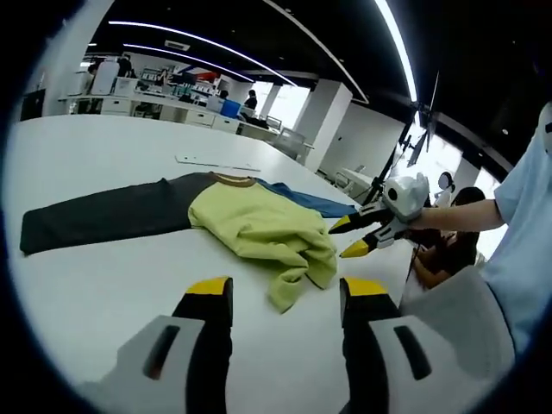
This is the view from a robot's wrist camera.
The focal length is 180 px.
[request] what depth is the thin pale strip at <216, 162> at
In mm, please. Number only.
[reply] 519
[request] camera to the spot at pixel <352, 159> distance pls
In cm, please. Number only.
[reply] 465.8
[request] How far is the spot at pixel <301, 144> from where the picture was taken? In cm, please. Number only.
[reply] 291.8
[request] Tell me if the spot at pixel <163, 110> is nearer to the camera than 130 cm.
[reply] no
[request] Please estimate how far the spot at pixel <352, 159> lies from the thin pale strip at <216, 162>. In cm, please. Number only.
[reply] 474.3
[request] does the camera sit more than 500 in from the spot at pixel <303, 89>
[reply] no
